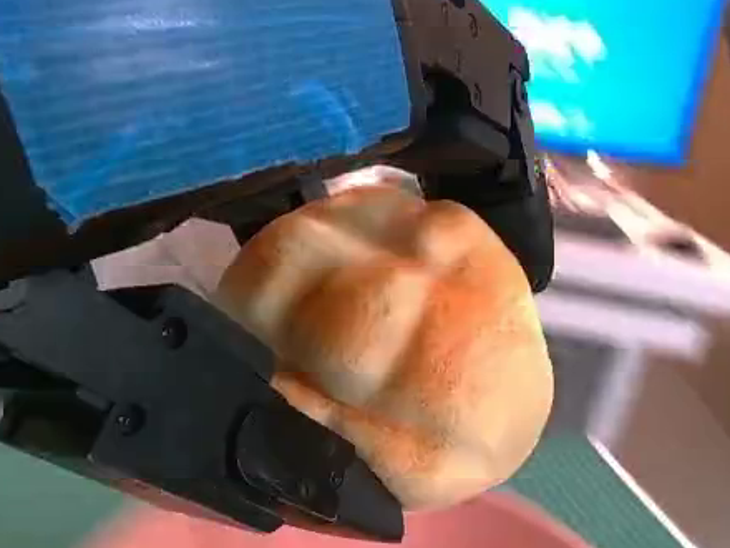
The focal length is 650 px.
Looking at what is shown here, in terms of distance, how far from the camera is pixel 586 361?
4.250 feet

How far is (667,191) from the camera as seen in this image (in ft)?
10.109

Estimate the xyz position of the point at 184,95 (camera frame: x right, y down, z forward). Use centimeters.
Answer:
(-1.7, -1.6, 6.3)

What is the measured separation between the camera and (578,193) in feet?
4.755

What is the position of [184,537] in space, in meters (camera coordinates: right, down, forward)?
(-0.066, 0.097, 0.239)

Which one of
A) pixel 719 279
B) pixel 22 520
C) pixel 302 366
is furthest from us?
pixel 719 279

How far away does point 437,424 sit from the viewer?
12.3cm

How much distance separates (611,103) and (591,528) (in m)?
0.881

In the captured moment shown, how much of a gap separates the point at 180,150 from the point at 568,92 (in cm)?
113.8

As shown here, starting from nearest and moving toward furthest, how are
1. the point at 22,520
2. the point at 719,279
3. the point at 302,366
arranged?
the point at 302,366, the point at 22,520, the point at 719,279

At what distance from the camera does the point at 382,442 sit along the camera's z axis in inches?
4.87

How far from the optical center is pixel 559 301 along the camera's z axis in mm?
1046

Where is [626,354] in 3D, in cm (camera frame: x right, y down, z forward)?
(53.1, 16.3, 127.2)

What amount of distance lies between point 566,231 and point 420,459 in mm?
1058

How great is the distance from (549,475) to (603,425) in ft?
3.058

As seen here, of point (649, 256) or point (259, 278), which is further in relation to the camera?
point (649, 256)

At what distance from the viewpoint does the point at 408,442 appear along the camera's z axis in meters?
0.124

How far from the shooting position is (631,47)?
1.086m

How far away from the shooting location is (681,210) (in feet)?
10.151

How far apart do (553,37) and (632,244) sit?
375 millimetres

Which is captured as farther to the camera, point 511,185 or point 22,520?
point 22,520

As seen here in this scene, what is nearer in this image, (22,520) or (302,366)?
(302,366)

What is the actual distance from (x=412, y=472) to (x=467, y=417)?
0.015 metres
